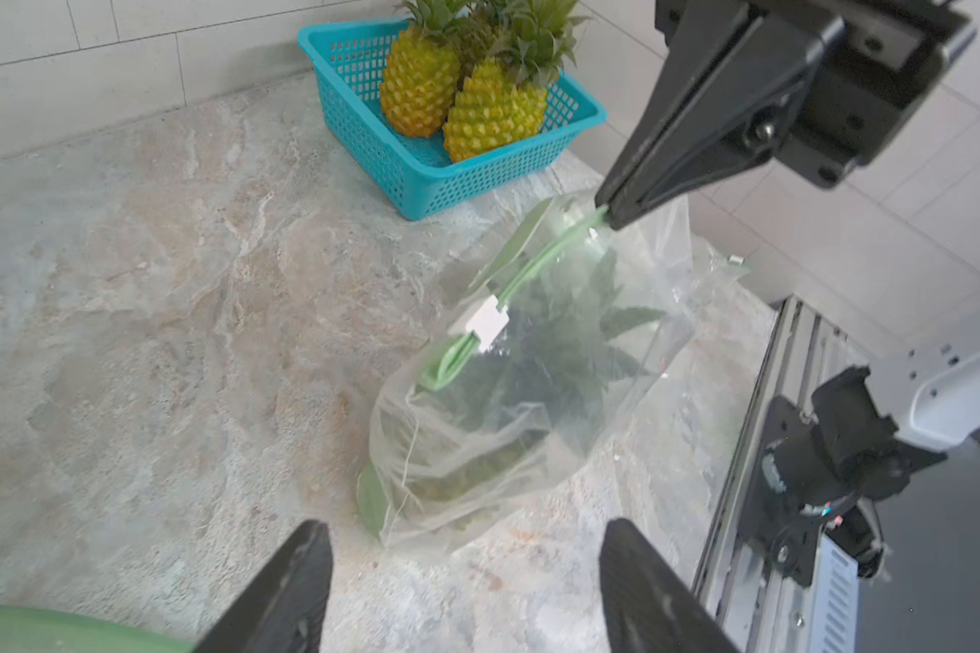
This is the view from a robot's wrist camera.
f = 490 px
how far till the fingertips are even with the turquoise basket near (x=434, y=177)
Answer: 40.3cm more.
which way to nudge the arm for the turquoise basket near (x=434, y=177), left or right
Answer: Left!
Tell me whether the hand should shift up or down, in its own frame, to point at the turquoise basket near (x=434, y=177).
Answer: Move the gripper down.
